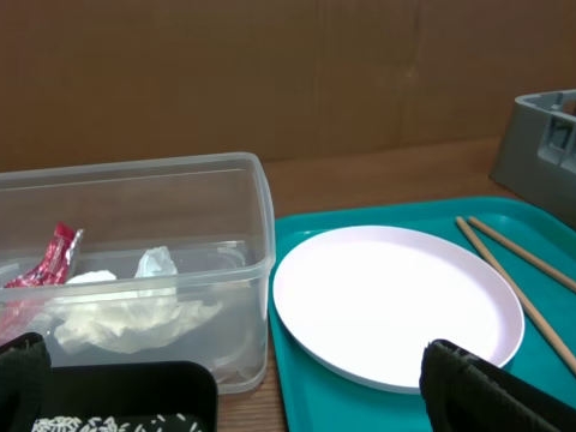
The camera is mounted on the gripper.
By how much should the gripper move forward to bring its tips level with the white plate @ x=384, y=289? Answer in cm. 20.7 centimeters
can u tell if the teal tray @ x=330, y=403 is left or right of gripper right
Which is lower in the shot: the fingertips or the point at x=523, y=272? the fingertips
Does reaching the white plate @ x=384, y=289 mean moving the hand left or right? right
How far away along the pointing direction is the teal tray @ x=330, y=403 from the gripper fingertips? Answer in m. 0.108 meters
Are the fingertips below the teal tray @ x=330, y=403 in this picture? no
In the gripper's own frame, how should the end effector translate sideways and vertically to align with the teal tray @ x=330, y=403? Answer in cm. right 6.3 centimeters; down 15.4 centimeters
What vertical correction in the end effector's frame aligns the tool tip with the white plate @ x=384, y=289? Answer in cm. down 13.5 centimeters
